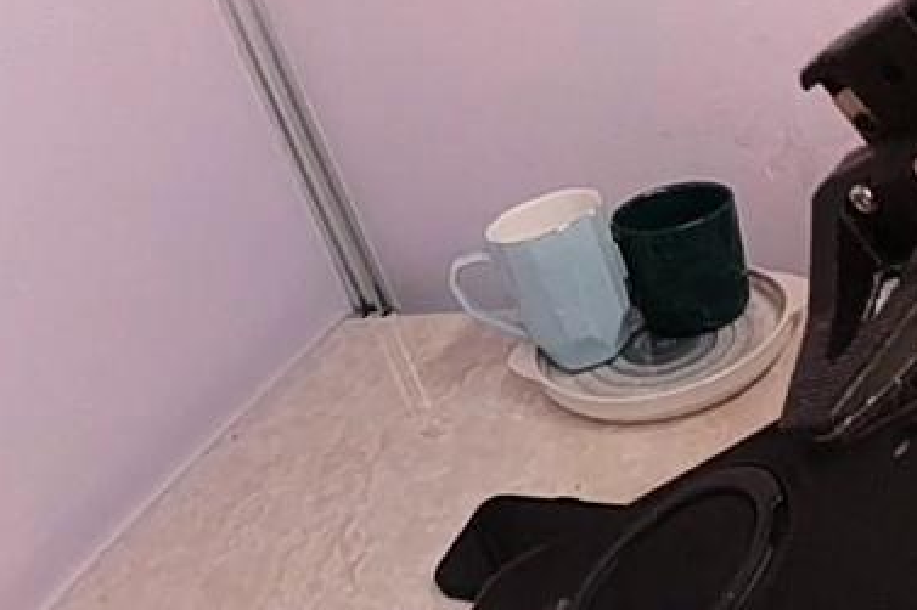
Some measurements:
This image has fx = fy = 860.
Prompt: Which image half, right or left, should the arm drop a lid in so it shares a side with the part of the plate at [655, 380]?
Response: Right

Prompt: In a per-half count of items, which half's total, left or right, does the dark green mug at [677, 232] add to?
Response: Right

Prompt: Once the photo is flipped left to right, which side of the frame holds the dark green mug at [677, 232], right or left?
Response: Left

